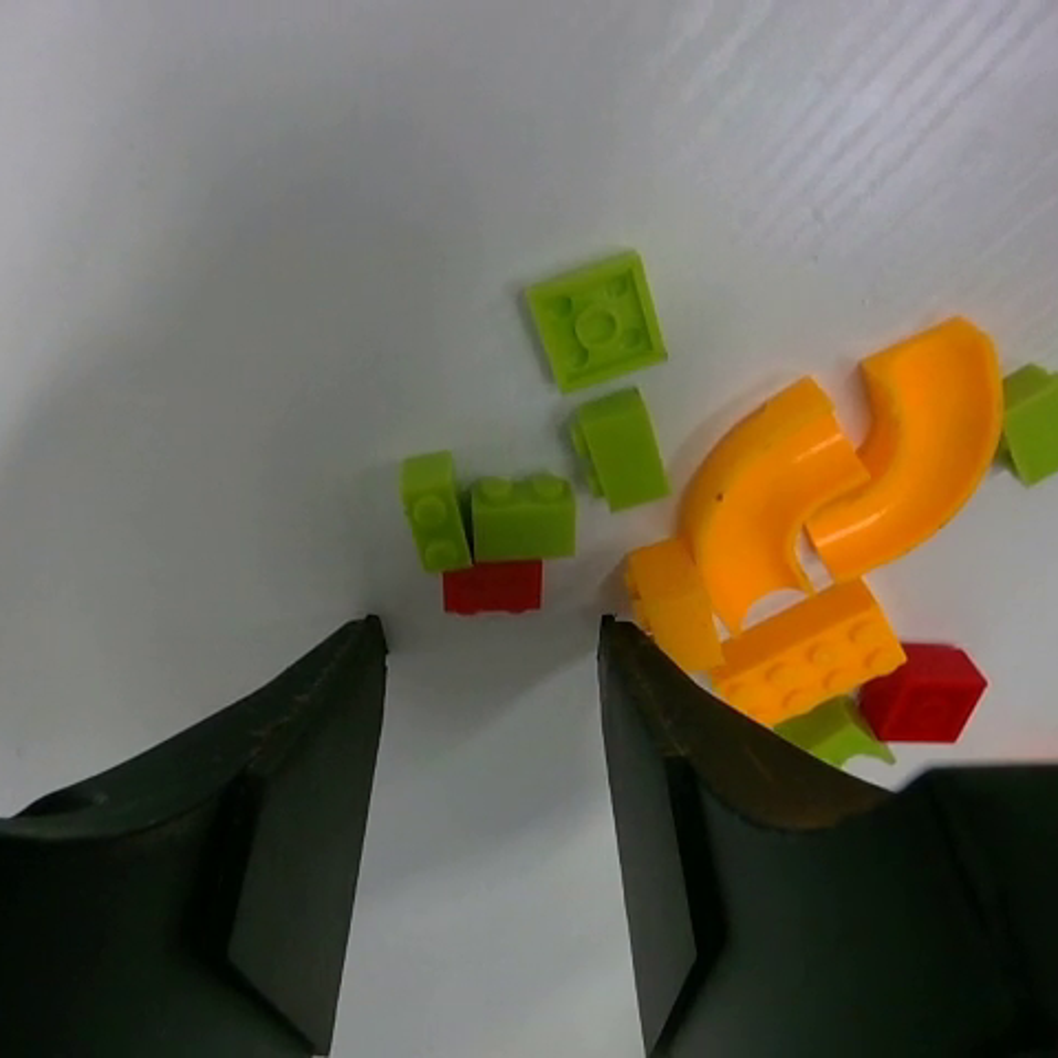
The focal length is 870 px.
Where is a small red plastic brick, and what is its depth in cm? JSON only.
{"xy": [922, 704], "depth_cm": 15.6}
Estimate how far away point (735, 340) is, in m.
0.12
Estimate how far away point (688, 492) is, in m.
0.14
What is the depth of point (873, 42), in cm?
10.5
